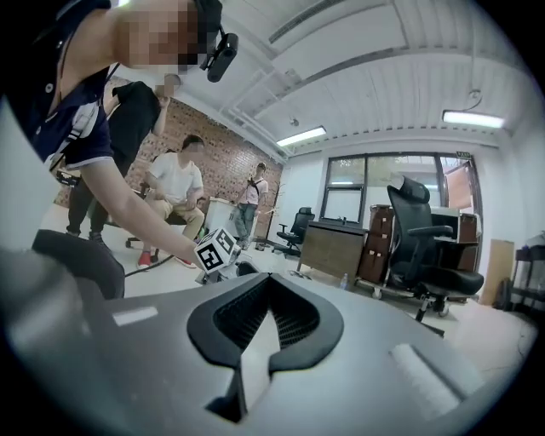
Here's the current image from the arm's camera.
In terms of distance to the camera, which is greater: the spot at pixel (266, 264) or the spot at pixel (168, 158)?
I'd go with the spot at pixel (266, 264).
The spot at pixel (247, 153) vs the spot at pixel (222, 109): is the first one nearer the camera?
No.
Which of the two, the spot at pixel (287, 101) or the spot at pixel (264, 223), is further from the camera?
The more distant is the spot at pixel (264, 223).
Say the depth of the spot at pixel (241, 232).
About 2.29 m from the camera.
